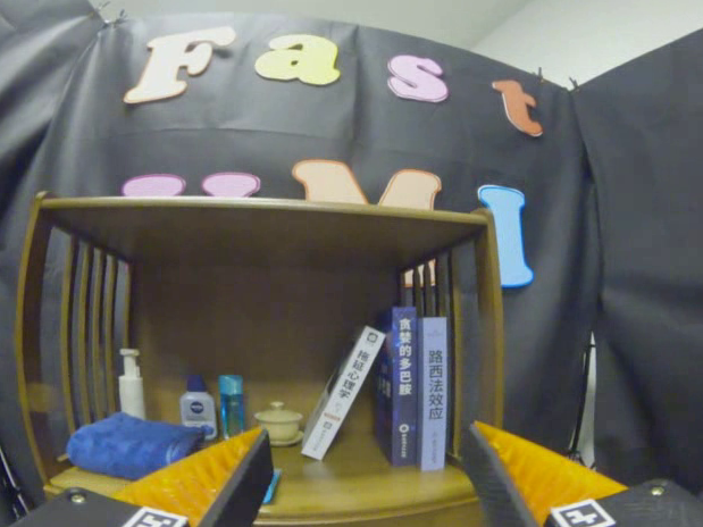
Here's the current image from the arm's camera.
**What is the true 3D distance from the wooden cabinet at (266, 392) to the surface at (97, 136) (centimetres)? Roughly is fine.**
Close to 81 centimetres.

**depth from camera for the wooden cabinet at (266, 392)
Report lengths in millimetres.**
Close to 648 millimetres.

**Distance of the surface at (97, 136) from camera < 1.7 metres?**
yep

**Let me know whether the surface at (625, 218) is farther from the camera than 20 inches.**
yep

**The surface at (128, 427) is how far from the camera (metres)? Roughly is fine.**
0.41 metres.

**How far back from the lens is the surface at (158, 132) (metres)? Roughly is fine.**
It's 0.78 metres away.

